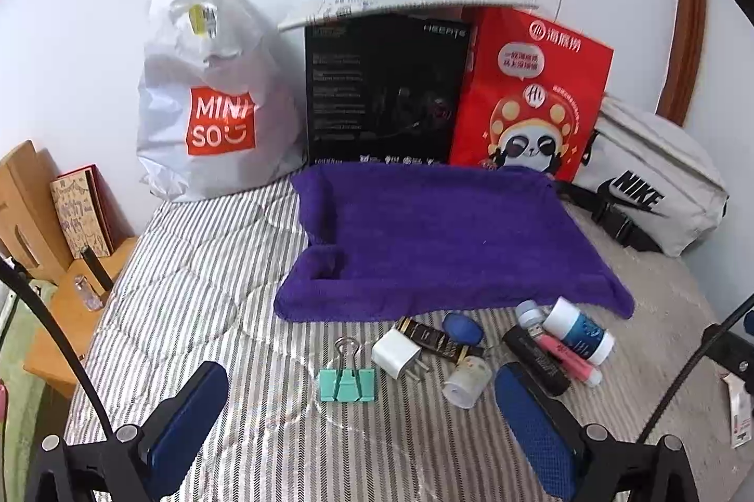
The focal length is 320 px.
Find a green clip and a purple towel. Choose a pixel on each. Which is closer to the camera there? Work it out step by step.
Green clip: pixel (342, 384), depth: about 23.1 cm
Purple towel: pixel (400, 239), depth: about 35.0 cm
Compare the depths: 23.1 < 35.0
Answer: green clip
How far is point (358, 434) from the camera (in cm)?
21.3
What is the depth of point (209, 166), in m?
0.350
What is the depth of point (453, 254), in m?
0.338
